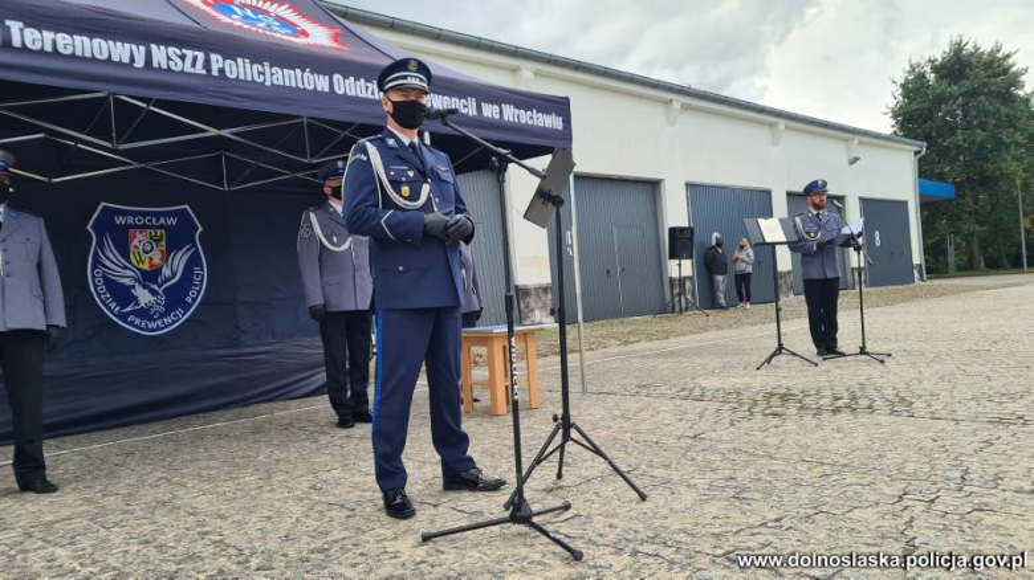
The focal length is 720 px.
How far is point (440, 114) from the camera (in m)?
2.94
